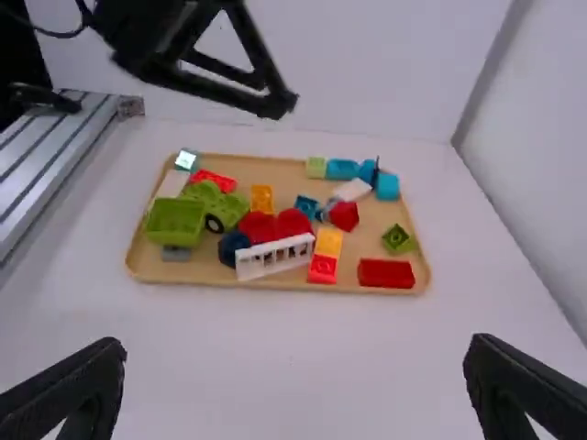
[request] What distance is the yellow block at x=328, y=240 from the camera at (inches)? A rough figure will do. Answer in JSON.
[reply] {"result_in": 18}
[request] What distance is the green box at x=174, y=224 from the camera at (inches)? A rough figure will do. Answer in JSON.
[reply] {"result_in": 18}
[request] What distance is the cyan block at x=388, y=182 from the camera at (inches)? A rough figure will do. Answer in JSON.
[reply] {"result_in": 23}
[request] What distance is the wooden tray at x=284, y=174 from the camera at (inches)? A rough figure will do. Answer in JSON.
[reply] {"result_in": 24}
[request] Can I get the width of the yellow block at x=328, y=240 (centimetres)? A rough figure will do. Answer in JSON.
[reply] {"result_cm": 3}
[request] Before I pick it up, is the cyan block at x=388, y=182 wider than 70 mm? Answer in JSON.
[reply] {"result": false}
